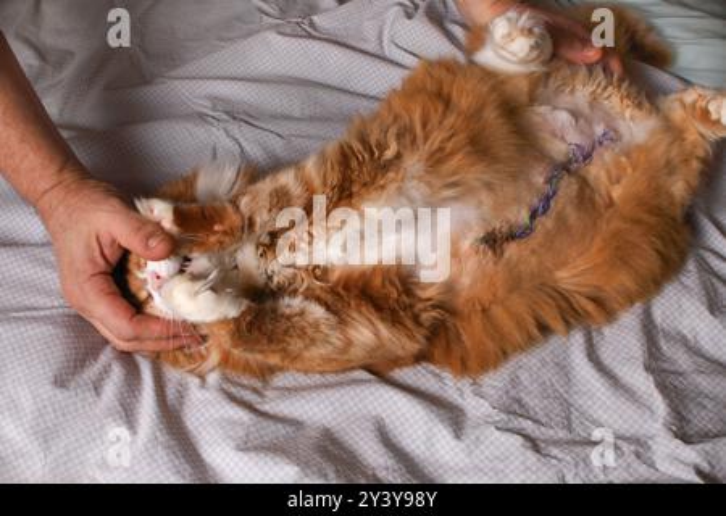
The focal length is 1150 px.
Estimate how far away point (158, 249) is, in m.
0.71
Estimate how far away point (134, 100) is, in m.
0.94
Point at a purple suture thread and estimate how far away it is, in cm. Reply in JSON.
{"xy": [550, 191], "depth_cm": 81.3}
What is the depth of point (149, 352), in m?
0.76
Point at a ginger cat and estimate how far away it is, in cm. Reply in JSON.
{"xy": [500, 189], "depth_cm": 79.9}
